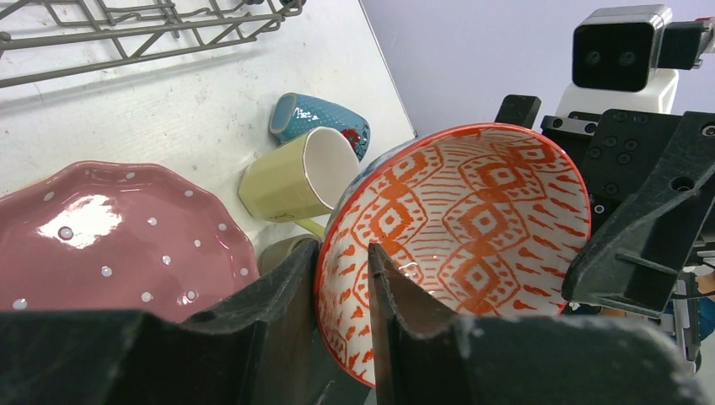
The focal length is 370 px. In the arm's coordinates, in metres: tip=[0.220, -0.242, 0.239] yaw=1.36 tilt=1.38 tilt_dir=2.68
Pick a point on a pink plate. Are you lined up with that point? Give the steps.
Pink plate: at (122, 240)
Where the gripper would land if lowered vertically: (332, 250)
Offset right in the picture ≈ -0.018 m
Offset up in the picture ≈ 0.029 m
Picture right, in the arm's axes = (cos(yaw), sin(yaw)) = (cos(1.36), sin(1.36)) = (0.209, 0.978)
Picture up, in the arm's axes = (-sin(yaw), cos(yaw)) = (-0.978, 0.209)
Move = offset right × picture right + offset up × picture up = -0.018 × (0.209, 0.978) + 0.029 × (-0.978, 0.209) = (-0.032, -0.012) m
Goal = tip + move = (0.220, -0.242) + (-0.032, -0.012) = (0.188, -0.254) m
Distance to move = √((-0.032)² + (-0.012)²) = 0.034 m
Lined up (within 0.02 m)? 0.034 ≥ 0.02, so no
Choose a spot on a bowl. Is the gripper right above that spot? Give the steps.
Bowl: at (468, 200)
Where the gripper would land if lowered vertically: (332, 250)
Offset right in the picture ≈ 0.051 m
Offset up in the picture ≈ 0.029 m
Picture right, in the arm's axes = (cos(yaw), sin(yaw)) = (cos(1.36), sin(1.36)) = (0.209, 0.978)
Picture up, in the arm's axes = (-sin(yaw), cos(yaw)) = (-0.978, 0.209)
Move = offset right × picture right + offset up × picture up = 0.051 × (0.209, 0.978) + 0.029 × (-0.978, 0.209) = (-0.018, 0.056) m
Goal = tip + move = (0.220, -0.242) + (-0.018, 0.056) = (0.202, -0.186) m
Distance to move = √((-0.018)² + 0.056²) = 0.059 m
Lined up (within 0.02 m)? 0.059 ≥ 0.02, so no
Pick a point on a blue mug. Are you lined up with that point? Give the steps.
Blue mug: at (303, 113)
Where the gripper would land if lowered vertically: (332, 250)
Offset right in the picture ≈ 0.122 m (measured in the arm's xy plane; from this camera angle, the point appears left of the landing spot)
Offset up in the picture ≈ 0.204 m
Picture right, in the arm's axes = (cos(yaw), sin(yaw)) = (cos(1.36), sin(1.36)) = (0.209, 0.978)
Picture up, in the arm's axes = (-sin(yaw), cos(yaw)) = (-0.978, 0.209)
Move = offset right × picture right + offset up × picture up = 0.122 × (0.209, 0.978) + 0.204 × (-0.978, 0.209) = (-0.174, 0.162) m
Goal = tip + move = (0.220, -0.242) + (-0.174, 0.162) = (0.046, -0.080) m
Distance to move = √((-0.174)² + 0.162²) = 0.238 m
Lined up (within 0.02 m)? 0.238 ≥ 0.02, so no
